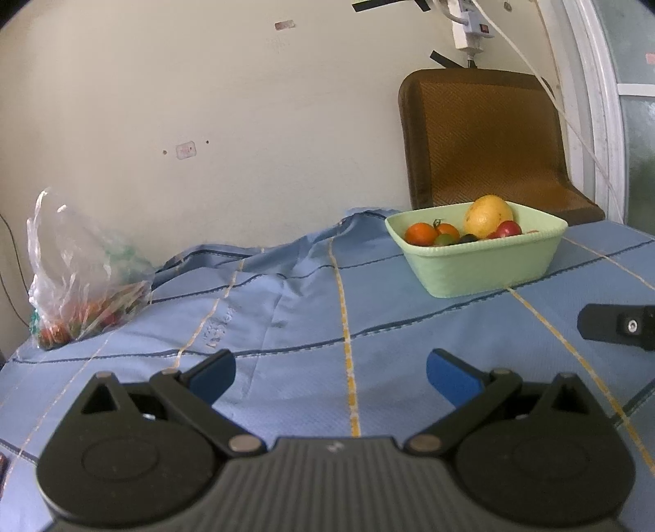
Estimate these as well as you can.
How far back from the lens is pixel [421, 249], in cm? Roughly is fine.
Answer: Depth: 23 cm.
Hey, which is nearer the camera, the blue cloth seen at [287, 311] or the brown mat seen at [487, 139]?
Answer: The blue cloth is closer to the camera.
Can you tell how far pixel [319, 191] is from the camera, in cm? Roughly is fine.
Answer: Estimated at 46 cm.
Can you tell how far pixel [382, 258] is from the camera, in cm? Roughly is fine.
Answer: The depth is 39 cm.
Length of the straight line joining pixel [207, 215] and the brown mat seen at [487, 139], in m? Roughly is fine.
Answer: ~0.48 m
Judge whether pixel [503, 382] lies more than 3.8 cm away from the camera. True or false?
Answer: True.
